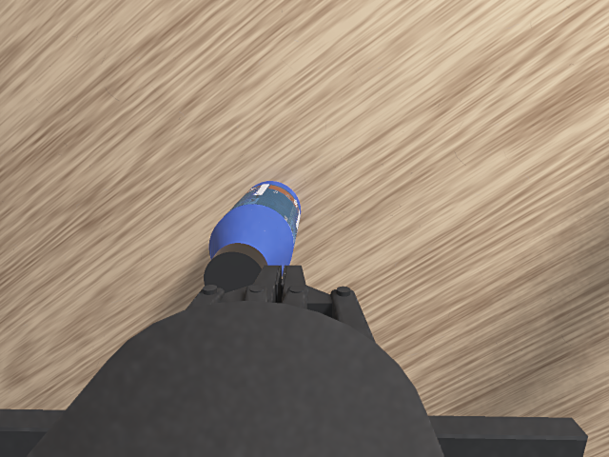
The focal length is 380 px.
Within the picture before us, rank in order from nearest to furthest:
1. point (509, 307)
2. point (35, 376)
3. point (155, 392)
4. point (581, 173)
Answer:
point (155, 392), point (581, 173), point (509, 307), point (35, 376)

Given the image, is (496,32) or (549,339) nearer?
(496,32)

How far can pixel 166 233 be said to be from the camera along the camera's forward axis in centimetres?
32.8

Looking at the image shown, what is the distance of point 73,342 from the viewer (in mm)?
364

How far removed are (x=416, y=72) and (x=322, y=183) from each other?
0.108 m

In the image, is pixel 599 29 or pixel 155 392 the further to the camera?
pixel 599 29

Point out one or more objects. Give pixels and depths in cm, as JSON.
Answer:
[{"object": "bottle", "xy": [253, 236], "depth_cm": 20.0}]

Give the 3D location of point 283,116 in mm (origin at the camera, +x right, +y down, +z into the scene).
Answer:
(-17, -87, 295)

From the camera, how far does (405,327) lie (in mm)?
344

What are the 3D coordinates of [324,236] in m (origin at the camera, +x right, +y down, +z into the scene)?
(0.017, 0.007, 0.322)

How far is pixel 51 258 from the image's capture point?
33.9cm

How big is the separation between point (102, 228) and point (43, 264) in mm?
69

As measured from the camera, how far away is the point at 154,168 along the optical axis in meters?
0.312

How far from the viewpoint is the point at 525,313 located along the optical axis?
1.098 ft

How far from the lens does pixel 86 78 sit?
0.294m

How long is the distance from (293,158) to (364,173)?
5.9 cm

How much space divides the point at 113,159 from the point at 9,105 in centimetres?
8.9

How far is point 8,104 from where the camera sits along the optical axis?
0.990ft
